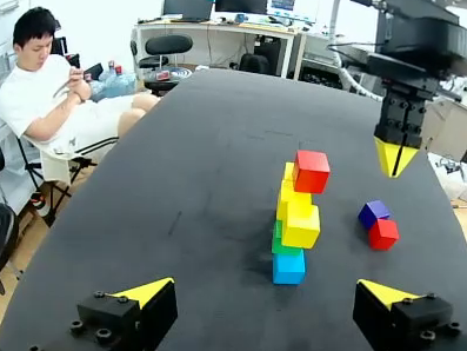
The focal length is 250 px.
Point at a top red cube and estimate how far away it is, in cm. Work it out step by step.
Position in the image: (312, 172)
Endpoints: (309, 193), (314, 152)
Span in pixels = sqrt((314 - 309)^2 + (193 - 152)^2) = 41 px
Real span ≈ 4.1 cm
Distance = focal length * real span / span in pixels = 250 * 4.1 / 41 = 25.0 cm
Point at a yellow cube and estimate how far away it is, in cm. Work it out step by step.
Position in the image: (301, 225)
Endpoints: (299, 246), (303, 205)
Span in pixels = sqrt((303 - 299)^2 + (246 - 205)^2) = 41 px
Real span ≈ 3.9 cm
Distance = focal length * real span / span in pixels = 250 * 3.9 / 41 = 23.8 cm
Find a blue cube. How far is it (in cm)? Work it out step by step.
Position in the image: (288, 266)
Endpoints: (273, 266), (305, 266)
Span in pixels = 305 - 273 = 32 px
Real span ≈ 3.4 cm
Distance = focal length * real span / span in pixels = 250 * 3.4 / 32 = 26.6 cm
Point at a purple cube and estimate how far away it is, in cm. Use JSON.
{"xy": [374, 210], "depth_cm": 32.9}
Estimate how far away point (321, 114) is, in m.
0.591
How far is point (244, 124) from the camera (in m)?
0.504
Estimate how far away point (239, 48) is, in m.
2.517
